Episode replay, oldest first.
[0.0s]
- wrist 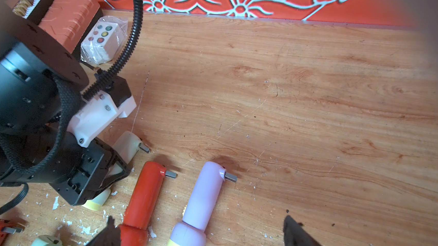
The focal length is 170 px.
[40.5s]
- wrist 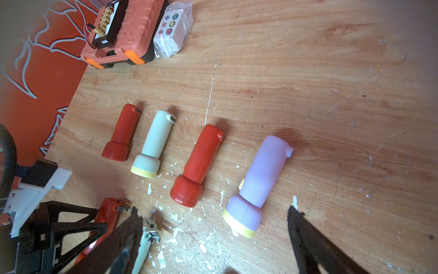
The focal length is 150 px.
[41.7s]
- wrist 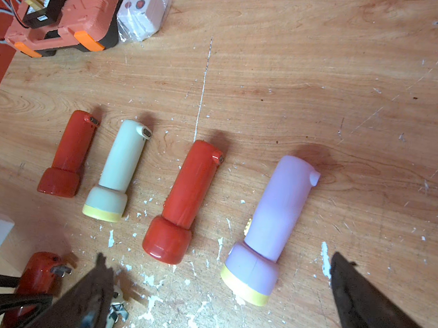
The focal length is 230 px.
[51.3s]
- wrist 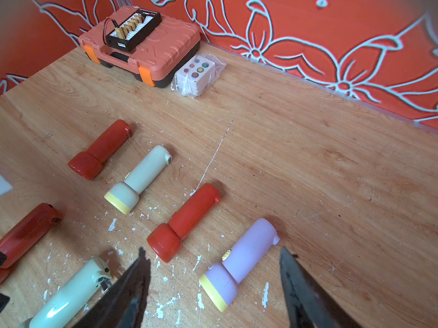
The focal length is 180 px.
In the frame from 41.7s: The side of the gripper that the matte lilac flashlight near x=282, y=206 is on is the right.
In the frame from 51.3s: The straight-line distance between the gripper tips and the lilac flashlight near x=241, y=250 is 7 in.
